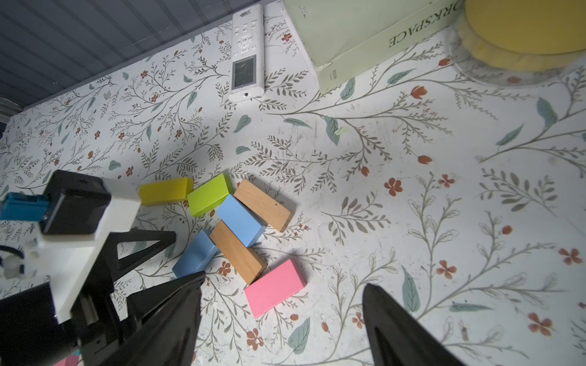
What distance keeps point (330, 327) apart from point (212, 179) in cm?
20.7

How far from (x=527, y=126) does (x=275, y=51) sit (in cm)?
30.1

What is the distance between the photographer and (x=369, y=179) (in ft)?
0.73

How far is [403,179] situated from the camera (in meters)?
0.21

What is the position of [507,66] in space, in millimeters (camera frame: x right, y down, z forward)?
(198, -93, 182)

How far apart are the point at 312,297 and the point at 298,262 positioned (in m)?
0.03

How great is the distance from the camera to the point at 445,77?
0.735 ft

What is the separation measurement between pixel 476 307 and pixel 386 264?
0.07m

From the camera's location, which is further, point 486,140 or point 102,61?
point 102,61

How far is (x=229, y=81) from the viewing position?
1.081 feet

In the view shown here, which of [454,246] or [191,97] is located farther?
[191,97]

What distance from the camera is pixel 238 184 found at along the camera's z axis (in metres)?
0.28

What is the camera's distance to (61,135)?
1.486 feet

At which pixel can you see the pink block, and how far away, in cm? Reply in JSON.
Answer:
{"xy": [274, 286], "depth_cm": 21.1}

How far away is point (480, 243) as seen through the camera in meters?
0.18

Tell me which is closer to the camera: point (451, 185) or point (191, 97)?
point (451, 185)

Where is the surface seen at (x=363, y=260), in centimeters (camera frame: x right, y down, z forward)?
(7.9, 7.6, 20.4)

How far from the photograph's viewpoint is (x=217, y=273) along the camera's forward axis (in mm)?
253
